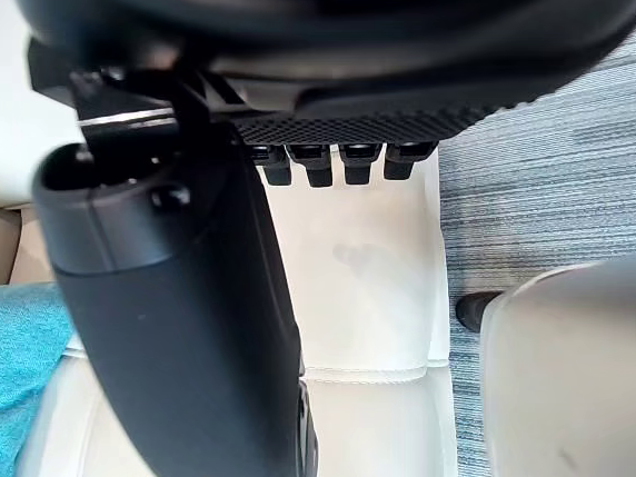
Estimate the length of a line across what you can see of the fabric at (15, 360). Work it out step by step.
Real span ≈ 17.7 cm
Endpoints: (15, 286), (15, 460)
Apparent span = 460 − 286 = 174 px
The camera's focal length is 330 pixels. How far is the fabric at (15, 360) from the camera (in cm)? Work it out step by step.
Distance = focal length × real span / apparent span = 330 × 17.7 / 174 = 33.6 cm
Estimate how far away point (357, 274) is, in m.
0.27
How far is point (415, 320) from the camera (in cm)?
30.2
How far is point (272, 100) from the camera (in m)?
0.05
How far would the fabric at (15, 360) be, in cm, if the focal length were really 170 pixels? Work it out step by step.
Distance = focal length × real span / apparent span = 170 × 17.7 / 174 = 17.3 cm
